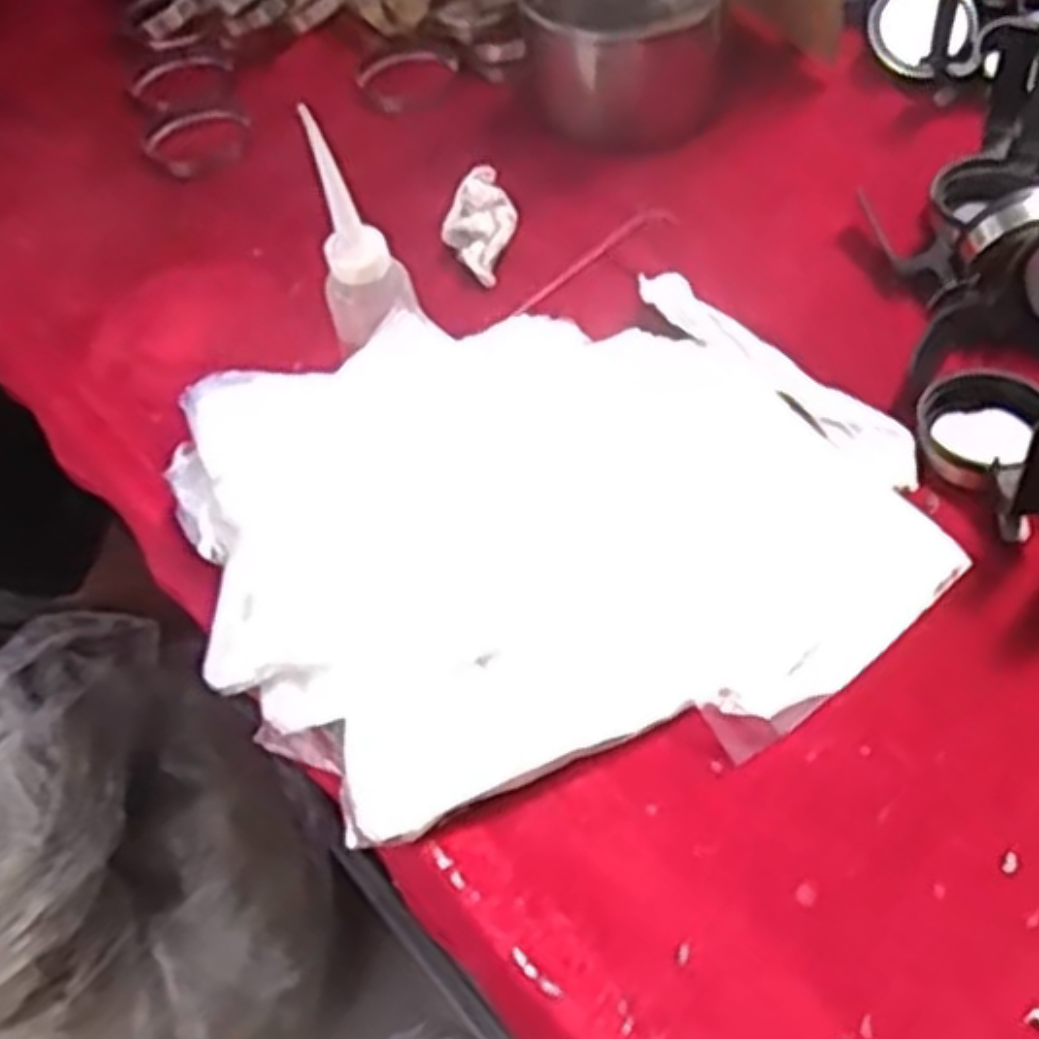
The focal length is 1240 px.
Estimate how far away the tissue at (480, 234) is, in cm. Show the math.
Edges: (496, 170), (460, 263)
Real span ≈ 6.0 cm
Apparent span = √((496 − 460)² + (263 − 170)²) = 100 px
Depth = focal length × real span ÷ apparent span = 1240 × 6.0 ÷ 100 = 74.4 cm
